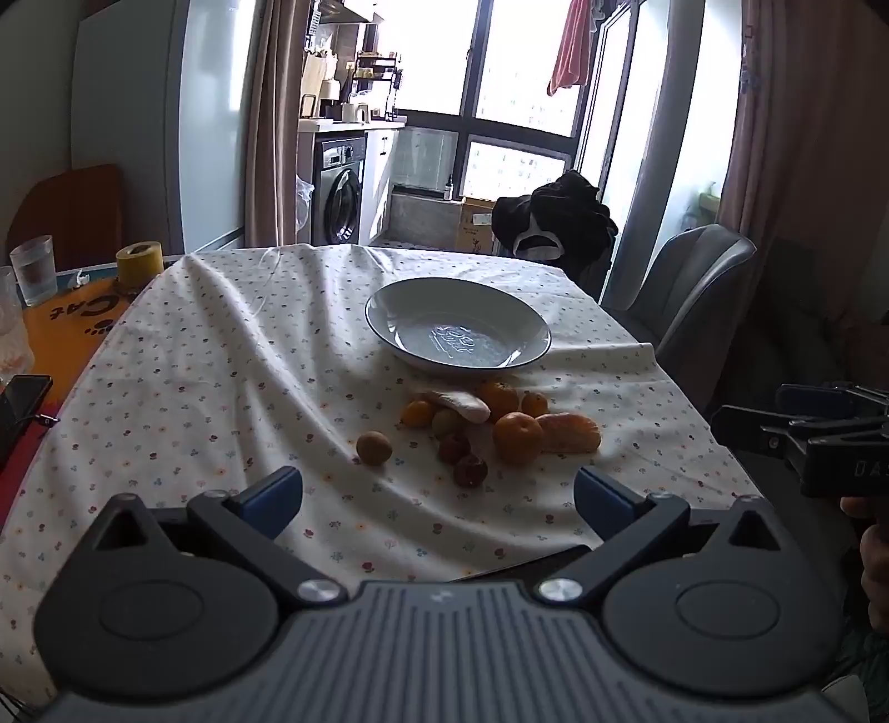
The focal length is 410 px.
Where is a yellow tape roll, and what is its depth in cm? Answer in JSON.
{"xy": [139, 262], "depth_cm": 49.2}
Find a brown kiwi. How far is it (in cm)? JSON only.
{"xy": [374, 448], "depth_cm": 30.7}
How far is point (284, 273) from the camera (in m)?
0.582
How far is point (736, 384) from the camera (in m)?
1.220
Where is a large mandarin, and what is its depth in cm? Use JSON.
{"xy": [517, 437], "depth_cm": 32.1}
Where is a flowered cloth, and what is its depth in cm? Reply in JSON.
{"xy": [234, 356], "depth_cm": 39.4}
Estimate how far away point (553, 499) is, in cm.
30.9
